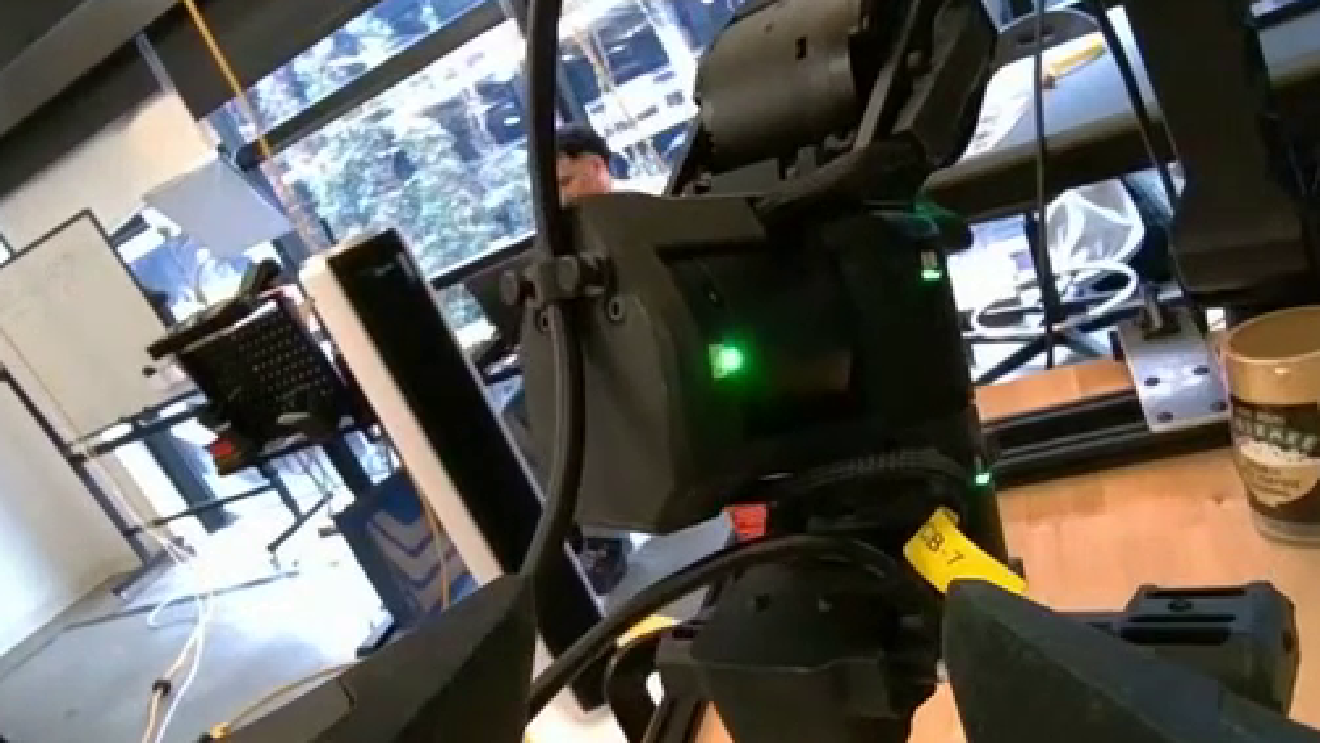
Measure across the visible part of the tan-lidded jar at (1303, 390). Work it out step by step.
Actual span ~ 11.8 cm
Edges: (1295, 308), (1319, 540)
Span in pixels = sqrt((1319 - 1295)**2 + (540 - 308)**2) = 233 px
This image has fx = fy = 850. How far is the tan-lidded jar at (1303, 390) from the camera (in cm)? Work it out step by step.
Depth = focal length * actual span / span in pixels = 850 * 11.8 / 233 = 43.0 cm
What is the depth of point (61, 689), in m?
3.695
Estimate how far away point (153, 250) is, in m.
3.642
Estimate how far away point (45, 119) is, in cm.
365.8
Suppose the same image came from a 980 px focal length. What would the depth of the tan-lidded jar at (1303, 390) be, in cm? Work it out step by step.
Depth = focal length * actual span / span in pixels = 980 * 11.8 / 233 = 49.6 cm
